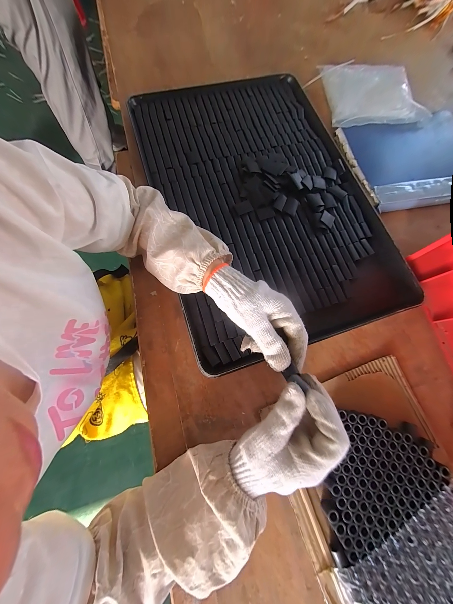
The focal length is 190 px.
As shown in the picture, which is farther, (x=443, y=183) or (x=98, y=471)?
(x=98, y=471)

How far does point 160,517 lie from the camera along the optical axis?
0.711ft

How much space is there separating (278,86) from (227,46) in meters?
0.232

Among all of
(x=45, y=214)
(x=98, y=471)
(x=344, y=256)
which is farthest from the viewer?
(x=98, y=471)

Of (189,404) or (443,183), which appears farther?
(443,183)

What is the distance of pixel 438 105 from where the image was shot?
51.0 cm

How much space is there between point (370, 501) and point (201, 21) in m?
1.098

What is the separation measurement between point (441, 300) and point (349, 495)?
0.327 m

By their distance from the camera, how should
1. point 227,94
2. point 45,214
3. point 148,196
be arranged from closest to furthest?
1. point 45,214
2. point 148,196
3. point 227,94

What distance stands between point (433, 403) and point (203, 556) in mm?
383

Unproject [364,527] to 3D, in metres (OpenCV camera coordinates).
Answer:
(0.172, 0.282, 0.243)

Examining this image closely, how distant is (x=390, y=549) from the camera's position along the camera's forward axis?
0.766 ft

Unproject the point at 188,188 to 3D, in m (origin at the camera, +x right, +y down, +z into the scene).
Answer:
(-0.074, -0.219, 0.377)

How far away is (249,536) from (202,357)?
18.2 cm

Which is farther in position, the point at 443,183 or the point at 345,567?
the point at 443,183

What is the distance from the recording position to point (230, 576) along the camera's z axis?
0.188m

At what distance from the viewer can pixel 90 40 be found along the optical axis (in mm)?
1431

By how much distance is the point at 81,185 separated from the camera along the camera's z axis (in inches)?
8.31

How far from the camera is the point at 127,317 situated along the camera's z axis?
1.342ft

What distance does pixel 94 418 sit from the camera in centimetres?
36.1

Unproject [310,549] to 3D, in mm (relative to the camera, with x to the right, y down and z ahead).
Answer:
(109, 318, 251)

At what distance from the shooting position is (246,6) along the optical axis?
0.561 metres

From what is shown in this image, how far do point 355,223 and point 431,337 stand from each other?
0.240m
